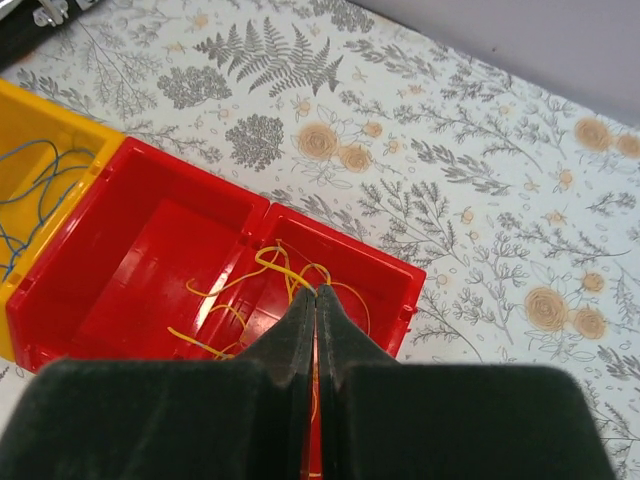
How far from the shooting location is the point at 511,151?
1.305ft

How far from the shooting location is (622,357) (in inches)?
13.43

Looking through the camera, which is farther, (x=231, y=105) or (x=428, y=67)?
(x=428, y=67)

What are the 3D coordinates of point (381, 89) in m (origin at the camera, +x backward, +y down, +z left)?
(-0.411, -0.163, -0.064)

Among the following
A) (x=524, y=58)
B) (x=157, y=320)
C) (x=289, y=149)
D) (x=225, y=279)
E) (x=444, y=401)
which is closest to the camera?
(x=444, y=401)

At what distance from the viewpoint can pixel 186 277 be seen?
0.337m

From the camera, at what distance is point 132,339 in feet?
1.043

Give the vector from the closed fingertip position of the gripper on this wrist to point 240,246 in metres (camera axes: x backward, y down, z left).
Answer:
(-0.120, -0.018, 0.053)

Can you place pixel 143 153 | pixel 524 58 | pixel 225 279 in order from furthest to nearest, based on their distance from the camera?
pixel 524 58 > pixel 143 153 > pixel 225 279

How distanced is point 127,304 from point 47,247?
3.30 inches

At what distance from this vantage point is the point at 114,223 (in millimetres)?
303

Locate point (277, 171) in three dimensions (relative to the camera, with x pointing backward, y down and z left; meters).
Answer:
(-0.375, -0.069, 0.041)

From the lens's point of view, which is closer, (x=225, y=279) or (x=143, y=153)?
(x=225, y=279)

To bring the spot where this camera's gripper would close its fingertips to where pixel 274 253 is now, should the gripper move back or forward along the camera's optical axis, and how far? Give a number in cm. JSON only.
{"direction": "forward", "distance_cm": 13.2}

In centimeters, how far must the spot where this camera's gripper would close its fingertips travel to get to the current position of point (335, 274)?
17.1

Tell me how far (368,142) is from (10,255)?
1.102 feet

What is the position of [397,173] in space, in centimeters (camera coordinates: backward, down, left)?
(-38.2, -6.9, -7.5)

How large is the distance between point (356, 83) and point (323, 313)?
35.6 centimetres

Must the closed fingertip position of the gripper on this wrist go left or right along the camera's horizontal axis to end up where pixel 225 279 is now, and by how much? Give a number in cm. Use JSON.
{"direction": "left", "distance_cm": 6.1}

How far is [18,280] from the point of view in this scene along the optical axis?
25.3 cm

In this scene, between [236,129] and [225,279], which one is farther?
[236,129]

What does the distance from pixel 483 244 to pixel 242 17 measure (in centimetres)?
35.1

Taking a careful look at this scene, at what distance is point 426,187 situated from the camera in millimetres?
379

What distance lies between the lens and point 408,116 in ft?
1.321

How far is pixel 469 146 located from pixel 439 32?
0.478ft

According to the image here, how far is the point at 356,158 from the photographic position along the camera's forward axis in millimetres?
384
